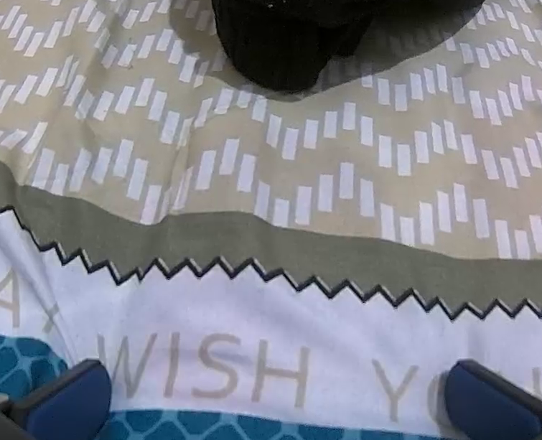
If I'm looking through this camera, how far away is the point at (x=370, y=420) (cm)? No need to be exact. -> Approximately 13 centimetres.
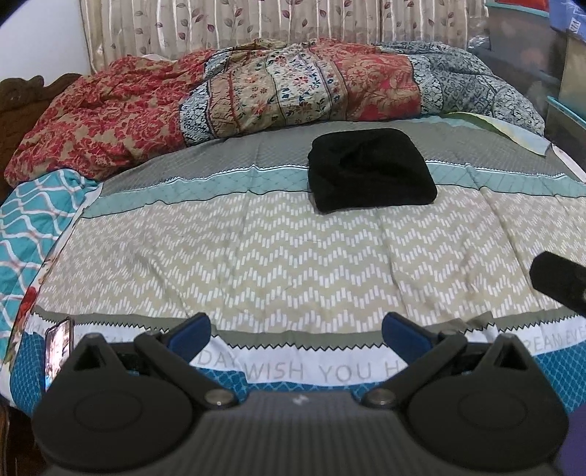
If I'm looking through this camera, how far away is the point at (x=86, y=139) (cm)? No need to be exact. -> Approximately 57 centimetres.
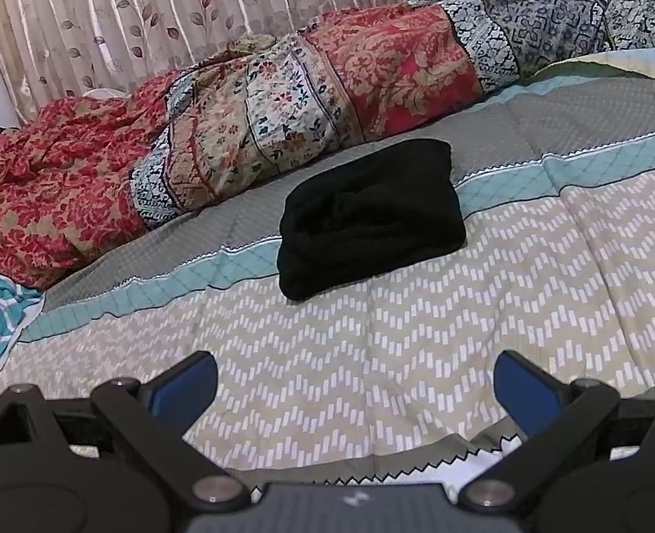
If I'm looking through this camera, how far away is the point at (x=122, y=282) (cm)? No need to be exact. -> Approximately 70 centimetres.
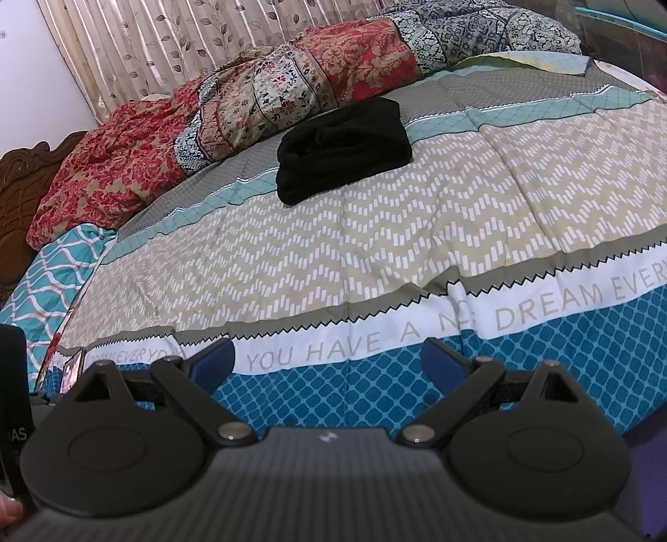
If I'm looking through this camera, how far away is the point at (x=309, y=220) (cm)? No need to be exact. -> Approximately 40 centimetres.
